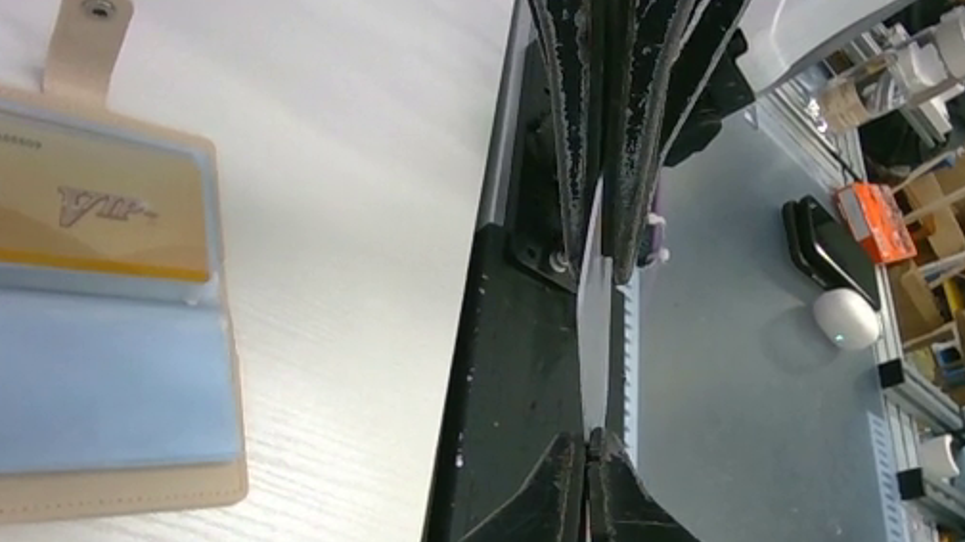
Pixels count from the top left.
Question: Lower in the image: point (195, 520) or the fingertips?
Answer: Point (195, 520).

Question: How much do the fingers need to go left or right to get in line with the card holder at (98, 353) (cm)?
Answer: Left: 17.1 centimeters.

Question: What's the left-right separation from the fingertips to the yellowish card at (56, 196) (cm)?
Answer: Left: 19.3 centimeters.

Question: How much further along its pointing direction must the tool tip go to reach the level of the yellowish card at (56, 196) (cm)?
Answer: 13.3 centimeters.

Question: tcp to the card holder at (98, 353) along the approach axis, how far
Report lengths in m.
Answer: 0.085 meters.

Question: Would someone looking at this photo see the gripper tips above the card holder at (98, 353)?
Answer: No.

